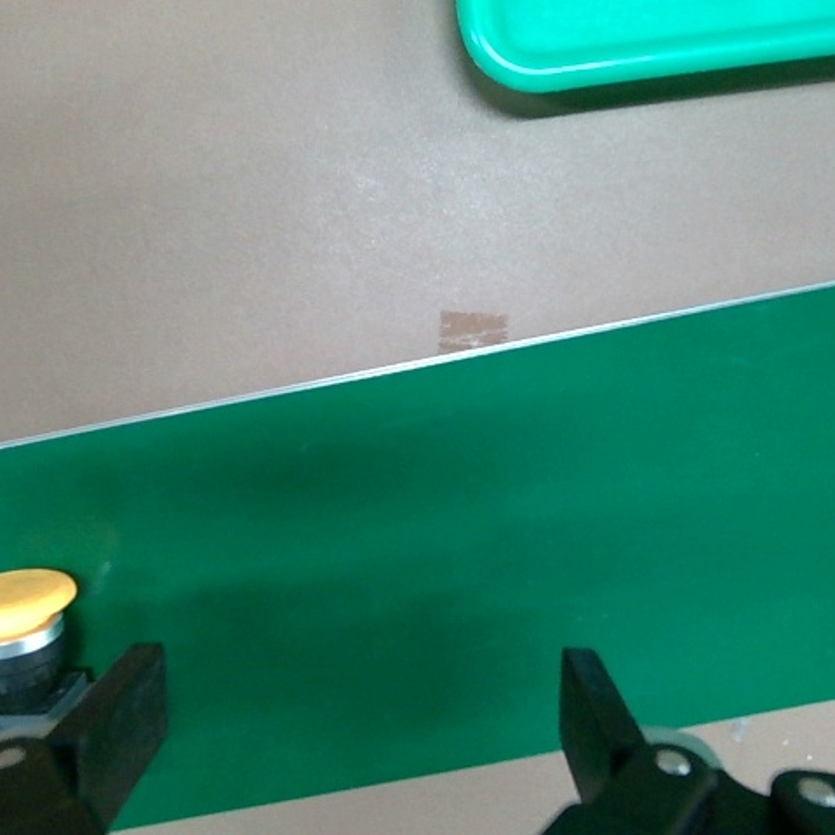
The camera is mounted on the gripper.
Operator: In the photo, does the yellow-orange-capped button lie right or left of the green tray seen at column 534, row 44?
Robot: left
Operator: Image-space vertical direction needed to move the yellow-orange-capped button onto the green tray seen at column 534, row 44: up or down?
Robot: up
